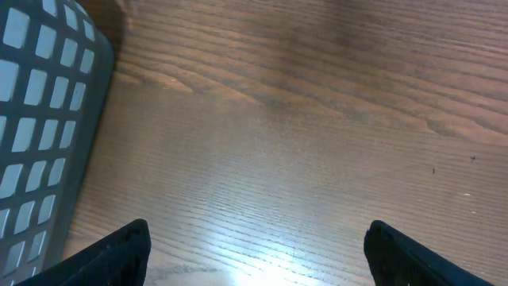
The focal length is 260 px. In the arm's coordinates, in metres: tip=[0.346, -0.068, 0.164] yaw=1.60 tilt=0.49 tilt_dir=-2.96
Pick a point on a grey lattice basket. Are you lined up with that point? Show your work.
Grey lattice basket: pixel (55, 50)
Spot straight below the gripper: (268, 180)
Error right in the image ≈ -0.164 m
Error up in the image ≈ 0.107 m
Image right, in the arm's axes = (cos(yaw), sin(yaw)) = (cos(1.60), sin(1.60)) = (-0.029, 1.000)
Image up, in the arm's axes = (-sin(yaw), cos(yaw)) = (-1.000, -0.029)
Move = error right × image right + error up × image up = -0.164 × (-0.029, 1.000) + 0.107 × (-1.000, -0.029) = (-0.102, -0.167) m
New position = tip + move = (0.346, -0.068) + (-0.102, -0.167) = (0.244, -0.235) m
Distance to move = √((-0.102)² + (-0.167)²) = 0.196 m
Lined up (within 0.02 m)? 0.196 ≥ 0.02, so no
